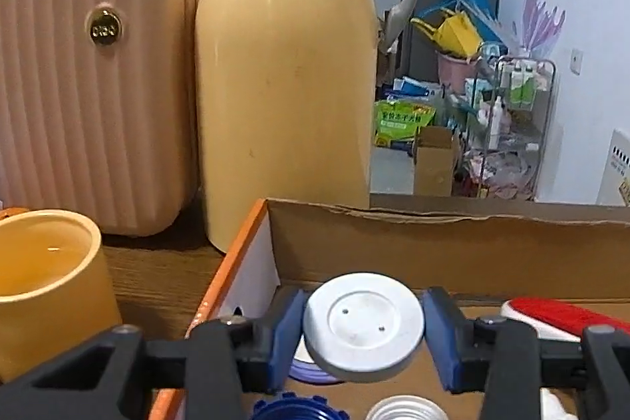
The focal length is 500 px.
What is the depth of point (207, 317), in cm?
20.8
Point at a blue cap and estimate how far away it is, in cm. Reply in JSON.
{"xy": [296, 416], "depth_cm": 22.2}
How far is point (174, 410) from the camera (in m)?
0.162
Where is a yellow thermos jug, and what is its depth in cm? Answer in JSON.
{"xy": [289, 53], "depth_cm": 32.2}
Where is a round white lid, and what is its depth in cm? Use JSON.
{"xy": [362, 326], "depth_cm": 13.1}
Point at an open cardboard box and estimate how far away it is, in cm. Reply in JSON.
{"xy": [474, 231], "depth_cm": 32.6}
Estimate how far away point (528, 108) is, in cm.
183.2
